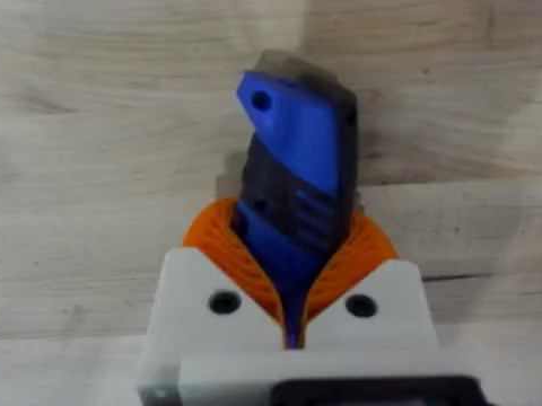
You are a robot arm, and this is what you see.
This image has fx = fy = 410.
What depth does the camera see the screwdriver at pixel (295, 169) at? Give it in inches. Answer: Measured from the camera, the screwdriver at pixel (295, 169) is 6.2 in away.
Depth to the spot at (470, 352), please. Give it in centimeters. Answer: The distance from the camera to the spot at (470, 352) is 25.0 cm.
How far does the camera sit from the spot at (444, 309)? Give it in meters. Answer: Along the camera's viewing axis, the spot at (444, 309) is 0.235 m out.
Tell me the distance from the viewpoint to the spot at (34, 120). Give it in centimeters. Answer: In this image, the depth of the spot at (34, 120) is roughly 18.8 cm.
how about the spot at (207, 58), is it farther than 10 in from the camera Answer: No
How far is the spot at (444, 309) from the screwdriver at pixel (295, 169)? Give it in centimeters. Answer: The 3D distance between the spot at (444, 309) and the screwdriver at pixel (295, 169) comes to 14.0 cm.
